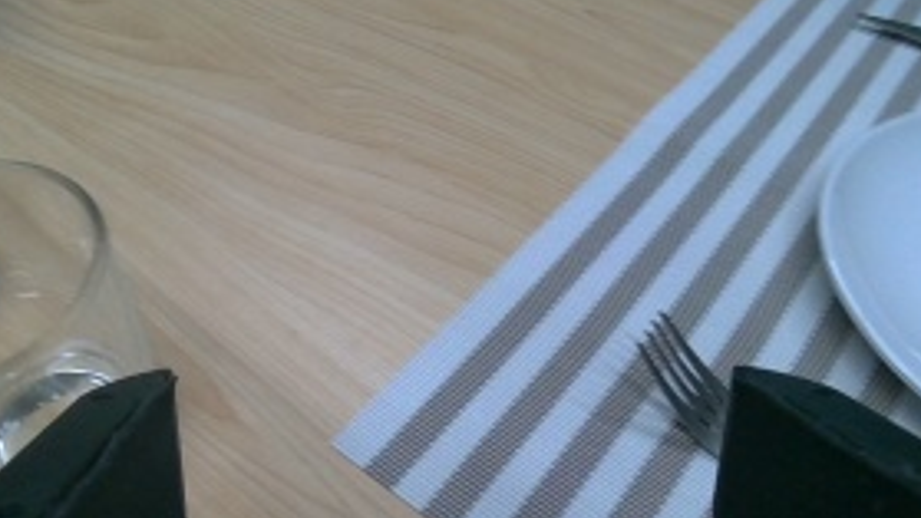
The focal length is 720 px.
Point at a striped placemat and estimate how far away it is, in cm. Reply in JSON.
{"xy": [519, 437], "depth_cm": 23.5}
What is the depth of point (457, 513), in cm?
22.0
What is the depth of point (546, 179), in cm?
30.7
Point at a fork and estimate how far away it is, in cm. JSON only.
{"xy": [694, 387], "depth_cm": 23.7}
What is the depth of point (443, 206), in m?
0.30
